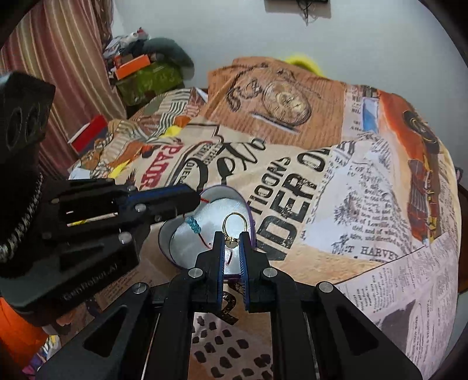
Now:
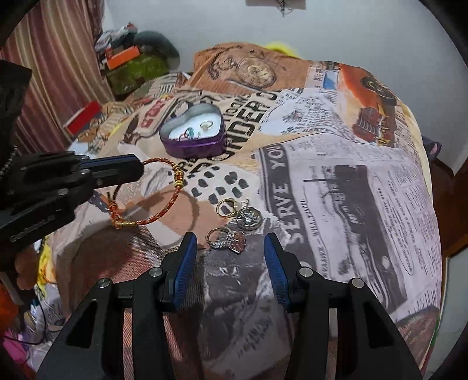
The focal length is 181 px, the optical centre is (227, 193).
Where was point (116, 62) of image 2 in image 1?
[125, 72]
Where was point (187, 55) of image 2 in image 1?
[201, 65]
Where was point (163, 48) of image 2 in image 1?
[175, 57]
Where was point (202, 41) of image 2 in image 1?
[218, 50]
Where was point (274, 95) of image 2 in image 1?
[321, 161]
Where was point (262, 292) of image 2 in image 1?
out of view
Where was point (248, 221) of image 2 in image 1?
out of view
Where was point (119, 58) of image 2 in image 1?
[129, 67]
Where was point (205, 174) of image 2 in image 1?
[229, 352]
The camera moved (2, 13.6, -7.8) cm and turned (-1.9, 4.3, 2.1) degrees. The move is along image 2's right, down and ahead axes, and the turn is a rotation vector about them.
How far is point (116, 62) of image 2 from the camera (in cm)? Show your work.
Match in image 1: (125, 72)
Lens distortion: too large to triangulate
Depth ≈ 95.8 cm
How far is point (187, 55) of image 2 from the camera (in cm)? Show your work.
Match in image 1: (201, 65)
Lens distortion: too large to triangulate
Depth ≈ 126.2 cm
